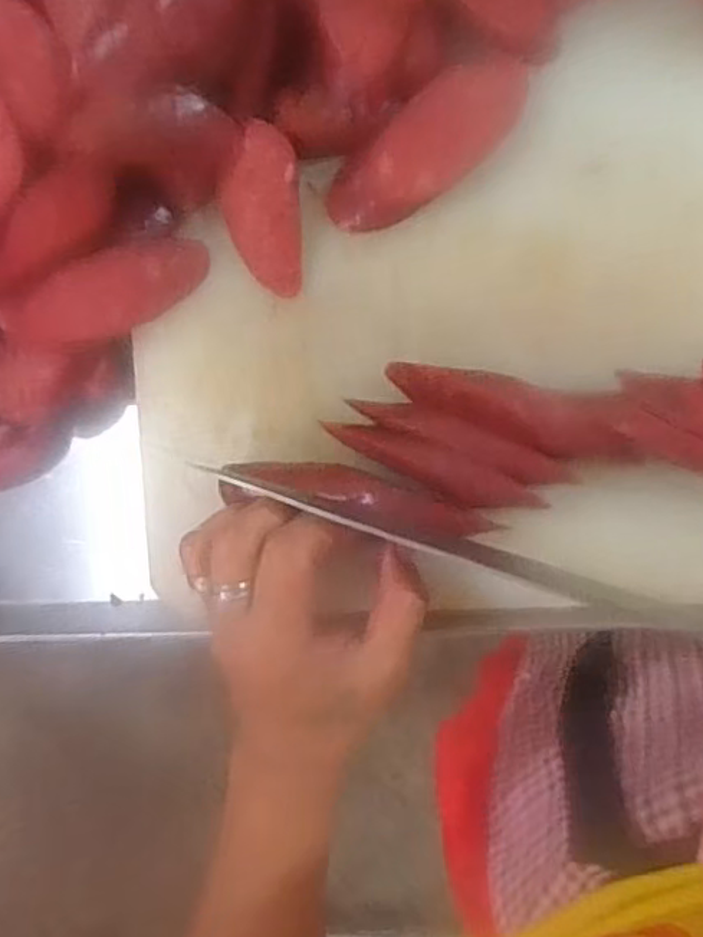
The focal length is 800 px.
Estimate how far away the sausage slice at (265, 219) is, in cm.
35.7
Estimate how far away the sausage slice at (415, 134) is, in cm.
34.8
